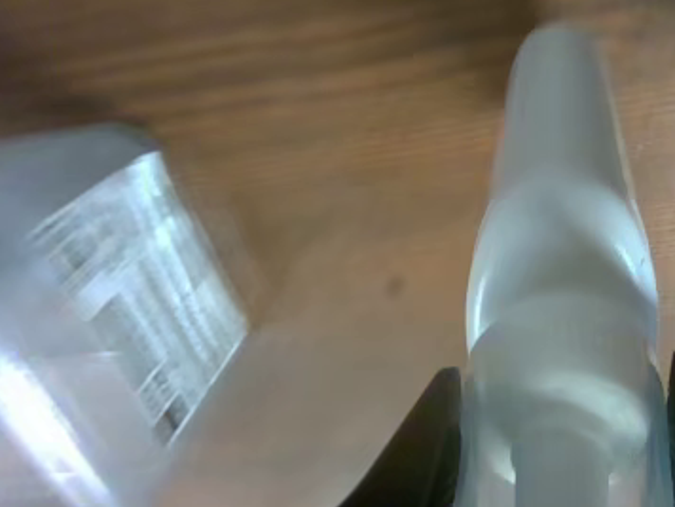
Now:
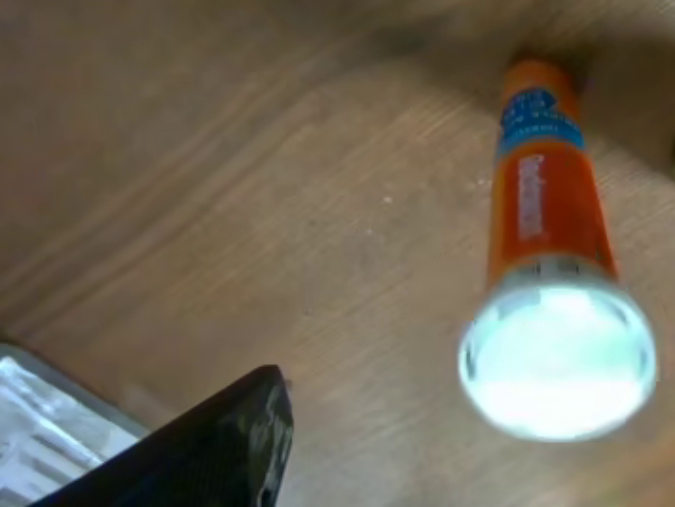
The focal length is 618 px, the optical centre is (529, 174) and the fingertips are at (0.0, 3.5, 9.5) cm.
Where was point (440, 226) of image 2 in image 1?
[674, 198]
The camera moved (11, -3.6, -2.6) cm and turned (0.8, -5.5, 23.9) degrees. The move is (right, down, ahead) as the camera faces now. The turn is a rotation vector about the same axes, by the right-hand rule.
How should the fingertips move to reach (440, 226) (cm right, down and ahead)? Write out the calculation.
Same point in image 1: (674, 198)
Lens distortion: small
With the camera's turn undone = (674, 198) rotated by (-0.8, 5.5, -23.9) degrees = (736, 132)
Disparity in x = 736 - 440 = 296 px
Pixels from centre = 736 - 529 = 207 px
Depth = (focal length * move right - pixels from centre * move ahead) / disparity = (618 * 11 - 207 * (-2.6)) / 296 = (6798 - (-538.2)) / 296 = 7336.2 / 296 = 24.8 cm
Right of the camera = (x - centre x) * depth / focal length = (440 - 529) * 24.8 / 618 = -3.6 cm
Down from the camera = (y - centre y) * depth / focal length = (226 - 174) * 24.8 / 618 = 2.1 cm
From the fingertips = (right, down, depth) - fingertips = (-3.6, 2.1, 24.8) - (0.0, 3.5, 9.5) = (-3.6, -1.4, 15.3) cm
Would the fingertips close on that exact spot? no
